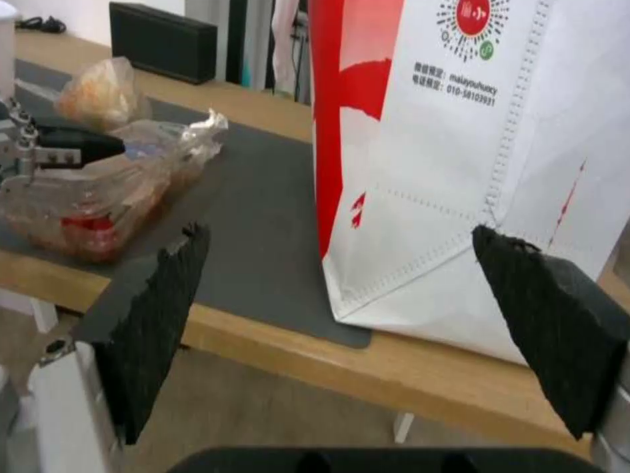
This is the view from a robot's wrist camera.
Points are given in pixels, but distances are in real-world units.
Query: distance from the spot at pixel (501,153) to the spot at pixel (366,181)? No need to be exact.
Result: 4 inches.
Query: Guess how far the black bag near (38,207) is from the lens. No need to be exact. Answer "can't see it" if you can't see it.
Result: can't see it
